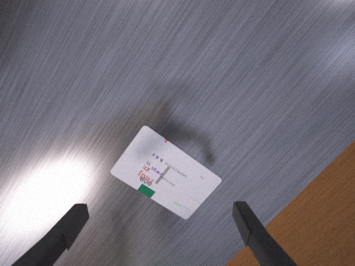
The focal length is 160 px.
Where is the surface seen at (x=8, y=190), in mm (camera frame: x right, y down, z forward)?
(-149, 51, 141)

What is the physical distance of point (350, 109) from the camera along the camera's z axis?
0.135m

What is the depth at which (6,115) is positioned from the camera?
4.93 inches

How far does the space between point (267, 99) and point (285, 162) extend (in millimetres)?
61

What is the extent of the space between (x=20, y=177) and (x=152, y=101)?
0.436 feet

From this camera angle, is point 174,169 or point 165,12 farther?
point 174,169

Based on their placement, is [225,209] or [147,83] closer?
[147,83]

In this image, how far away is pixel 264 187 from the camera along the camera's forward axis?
15.0 cm

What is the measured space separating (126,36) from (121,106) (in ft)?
0.165

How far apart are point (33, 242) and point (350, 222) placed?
6.013 ft

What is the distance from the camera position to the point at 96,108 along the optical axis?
0.127 metres

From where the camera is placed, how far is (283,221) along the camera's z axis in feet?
3.779

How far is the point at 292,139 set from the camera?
0.139 meters

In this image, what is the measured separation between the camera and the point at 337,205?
3.724 feet

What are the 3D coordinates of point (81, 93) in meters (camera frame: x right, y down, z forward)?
(-0.074, -0.031, 0.123)

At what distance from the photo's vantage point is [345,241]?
1.220 metres

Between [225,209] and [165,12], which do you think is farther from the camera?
[225,209]
